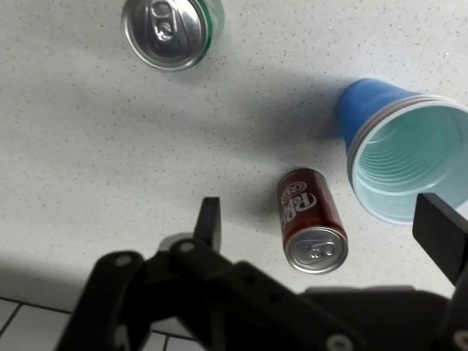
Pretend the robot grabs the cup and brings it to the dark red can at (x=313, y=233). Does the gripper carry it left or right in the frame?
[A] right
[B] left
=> B
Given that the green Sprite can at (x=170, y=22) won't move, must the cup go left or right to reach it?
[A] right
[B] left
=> B
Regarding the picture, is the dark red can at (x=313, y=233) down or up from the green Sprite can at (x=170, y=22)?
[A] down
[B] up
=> A
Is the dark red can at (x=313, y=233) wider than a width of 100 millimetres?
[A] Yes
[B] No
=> B
